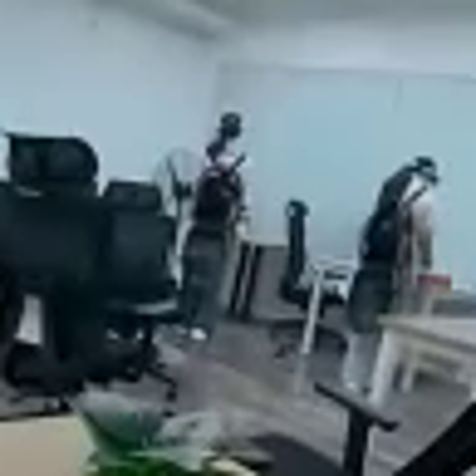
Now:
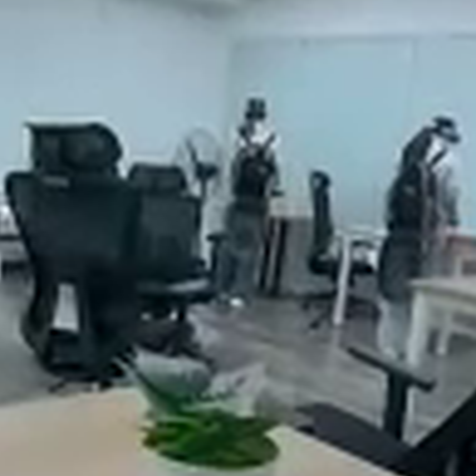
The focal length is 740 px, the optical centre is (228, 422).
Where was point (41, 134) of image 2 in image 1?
[19, 144]
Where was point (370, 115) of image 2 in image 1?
[351, 148]
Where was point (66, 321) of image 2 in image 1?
[30, 334]
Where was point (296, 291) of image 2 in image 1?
[266, 318]
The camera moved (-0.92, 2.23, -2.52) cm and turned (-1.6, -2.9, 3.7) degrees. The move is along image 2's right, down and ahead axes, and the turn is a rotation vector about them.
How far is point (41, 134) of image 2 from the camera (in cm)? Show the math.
Same point in image 1: (19, 144)
Lens distortion: too large to triangulate
Depth: about 228.4 cm
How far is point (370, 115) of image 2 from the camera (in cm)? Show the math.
Same point in image 1: (351, 148)
Lens distortion: too large to triangulate
Depth: about 563.3 cm
